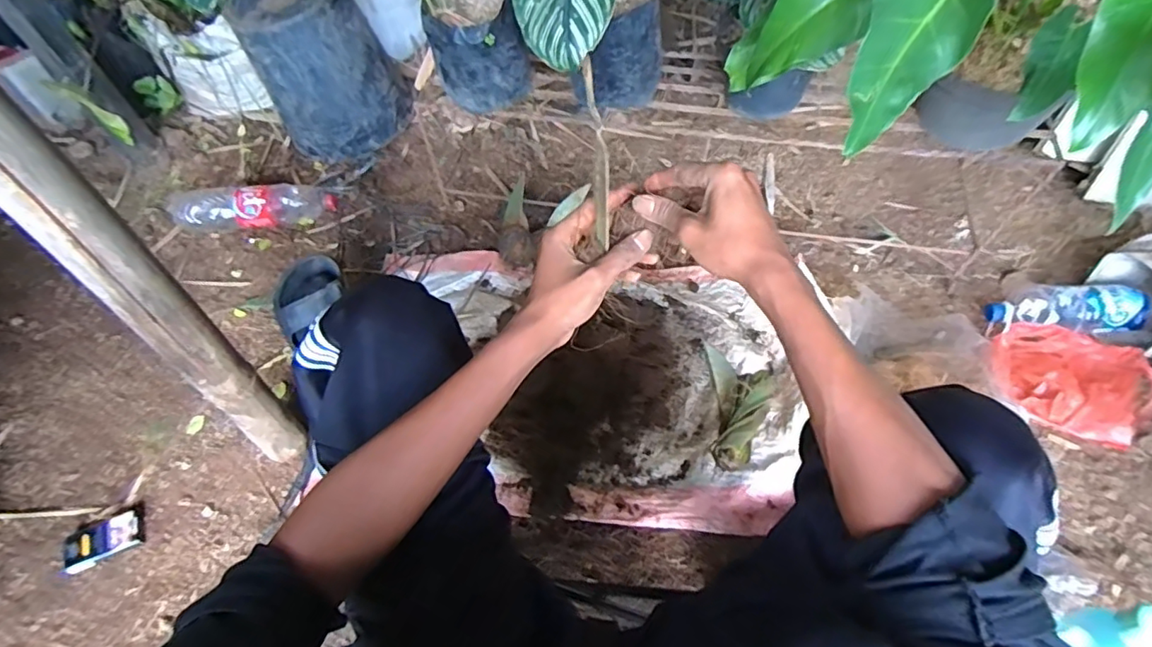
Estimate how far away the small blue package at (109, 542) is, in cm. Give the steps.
Edge pixels: (63, 557), (144, 520)
True size ≈ 13.3 cm
Size in the image = √((144 - 63)² + (557 - 520)²) = 89 px
Focal length ≈ 560 px
Distance from the camera = focal length × true size / size in the image = 560 × 13.3 / 89 = 83.7 cm
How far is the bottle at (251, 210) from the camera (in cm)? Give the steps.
Edge pixels: (167, 211), (337, 199)
True size ≈ 37.5 cm
Size in the image = √((337 - 167)² + (211 - 199)²) = 170 px
Distance from the camera = focal length × true size / size in the image = 560 × 37.5 / 170 = 123.5 cm
